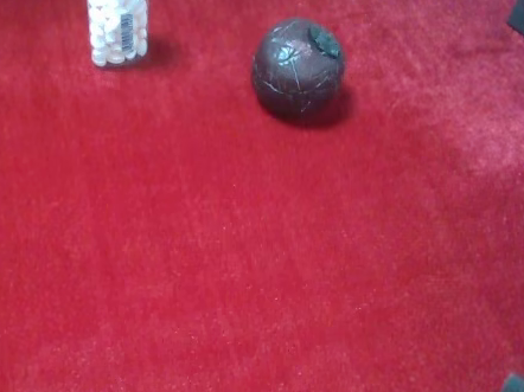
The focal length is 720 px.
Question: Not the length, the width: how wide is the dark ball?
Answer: 60 mm.

